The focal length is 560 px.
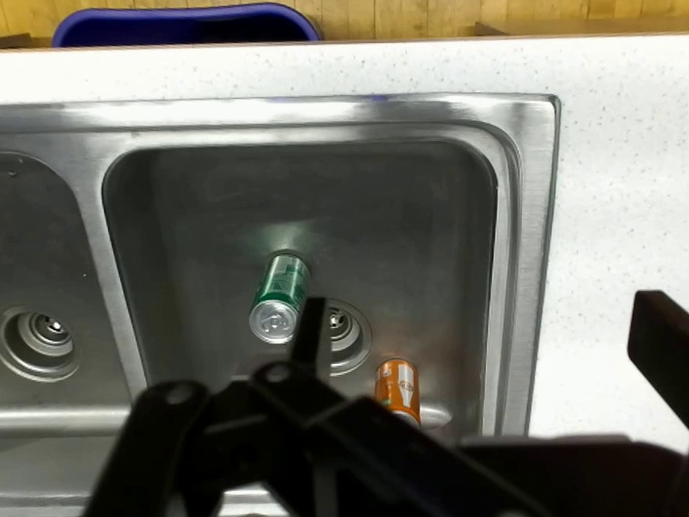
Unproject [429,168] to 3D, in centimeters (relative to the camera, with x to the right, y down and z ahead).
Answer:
(8.8, -9.3, 57.2)

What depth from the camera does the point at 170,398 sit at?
0.353 feet

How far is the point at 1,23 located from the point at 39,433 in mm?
1091

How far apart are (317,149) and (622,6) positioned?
894 millimetres

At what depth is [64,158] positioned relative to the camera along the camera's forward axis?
0.502 meters

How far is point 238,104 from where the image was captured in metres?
0.469

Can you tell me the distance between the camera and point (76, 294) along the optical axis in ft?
2.278

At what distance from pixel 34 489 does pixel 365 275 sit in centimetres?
45.6

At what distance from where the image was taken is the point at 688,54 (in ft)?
1.395

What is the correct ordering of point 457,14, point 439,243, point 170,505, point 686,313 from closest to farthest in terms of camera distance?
point 170,505
point 686,313
point 439,243
point 457,14

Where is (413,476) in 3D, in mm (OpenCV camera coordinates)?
(10, 31, 80)

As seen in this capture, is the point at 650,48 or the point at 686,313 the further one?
the point at 650,48

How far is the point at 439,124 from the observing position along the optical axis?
47.1 centimetres

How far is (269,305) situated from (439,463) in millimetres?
524

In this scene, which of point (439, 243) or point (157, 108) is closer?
point (157, 108)

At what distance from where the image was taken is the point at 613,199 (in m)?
0.480

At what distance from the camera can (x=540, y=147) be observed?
45.9 centimetres

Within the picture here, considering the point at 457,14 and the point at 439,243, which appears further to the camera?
the point at 457,14

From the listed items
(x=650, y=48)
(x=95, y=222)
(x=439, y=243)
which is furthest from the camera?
(x=439, y=243)

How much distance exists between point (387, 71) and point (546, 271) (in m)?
0.233

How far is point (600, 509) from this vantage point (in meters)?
0.081

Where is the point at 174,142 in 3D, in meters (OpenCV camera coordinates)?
(-0.148, -0.101, 0.497)

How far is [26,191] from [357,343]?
0.415 metres
